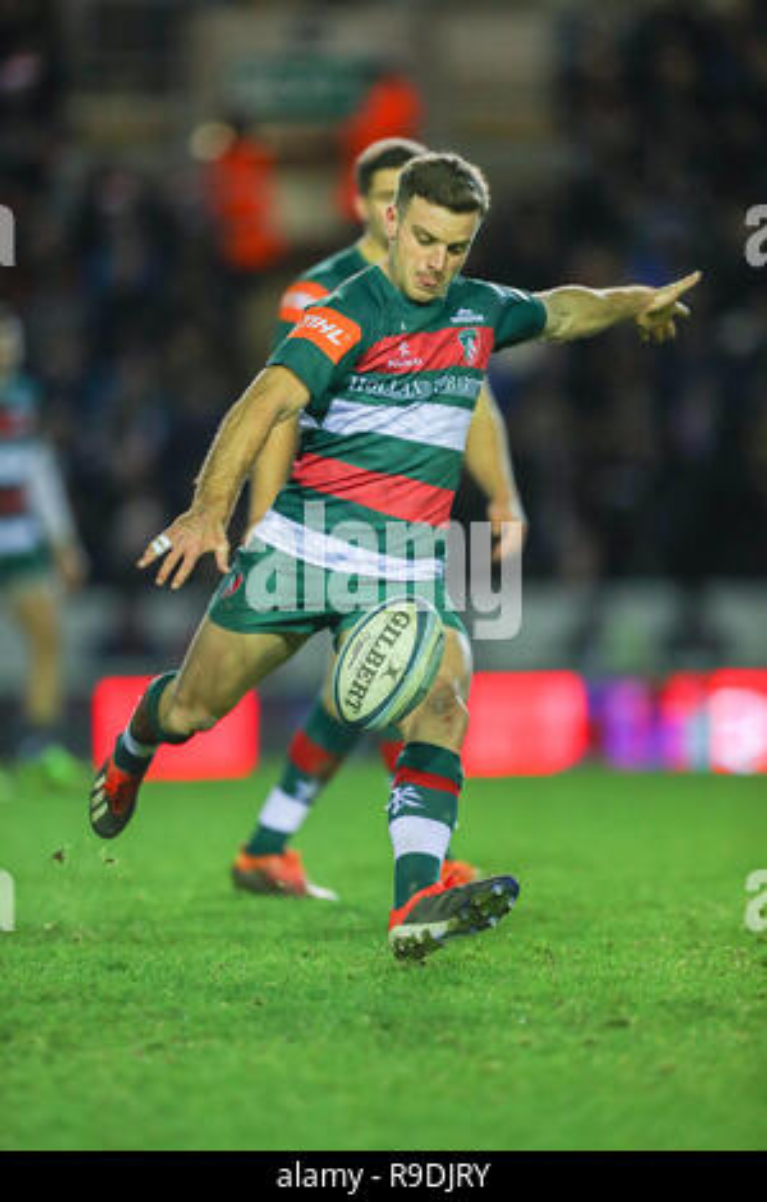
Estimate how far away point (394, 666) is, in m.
10.219
